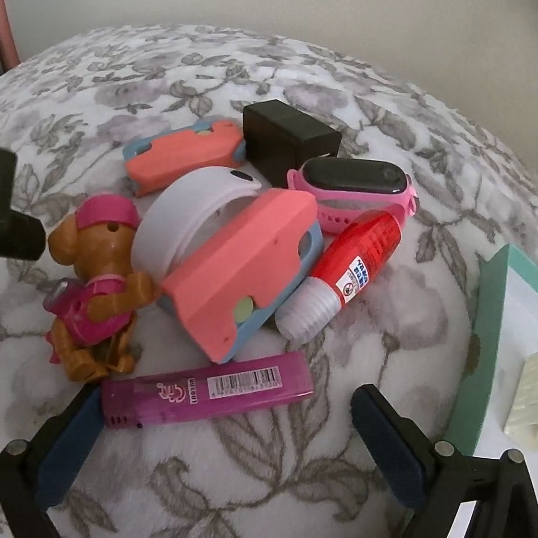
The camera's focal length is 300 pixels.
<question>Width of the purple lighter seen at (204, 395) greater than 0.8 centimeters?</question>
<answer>yes</answer>
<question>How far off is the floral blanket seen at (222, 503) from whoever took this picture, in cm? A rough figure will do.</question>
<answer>9</answer>
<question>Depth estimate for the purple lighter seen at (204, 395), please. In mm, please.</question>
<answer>100</answer>
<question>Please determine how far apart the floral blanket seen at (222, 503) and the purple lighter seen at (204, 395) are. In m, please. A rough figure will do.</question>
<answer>0.04</answer>
